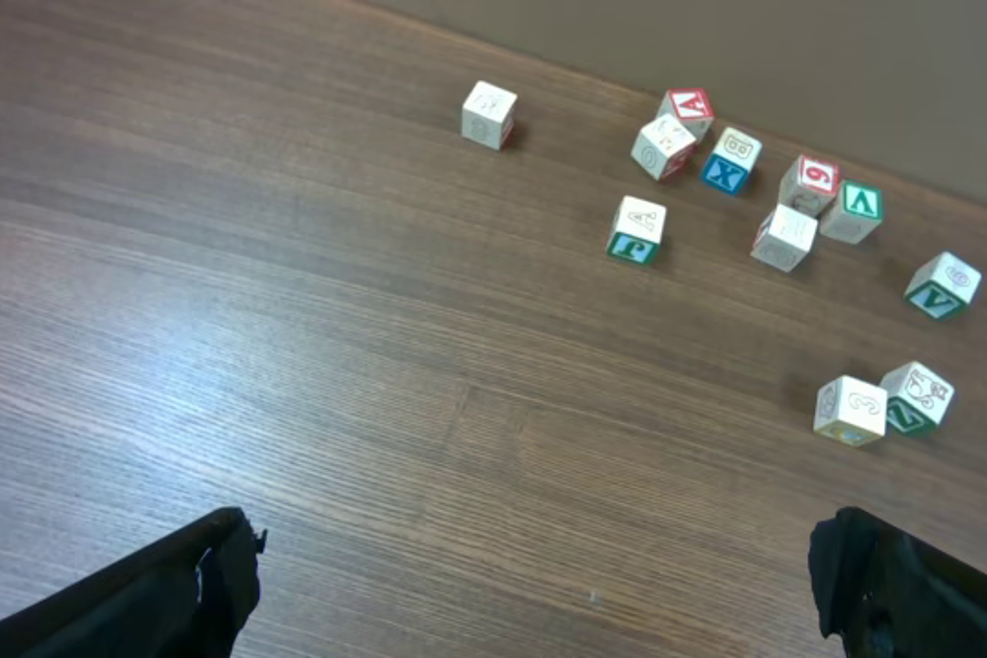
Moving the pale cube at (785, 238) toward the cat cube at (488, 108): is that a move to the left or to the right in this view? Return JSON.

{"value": "left"}

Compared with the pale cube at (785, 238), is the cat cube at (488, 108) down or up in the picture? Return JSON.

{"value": "up"}

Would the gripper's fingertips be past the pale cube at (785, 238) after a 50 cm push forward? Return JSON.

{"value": true}

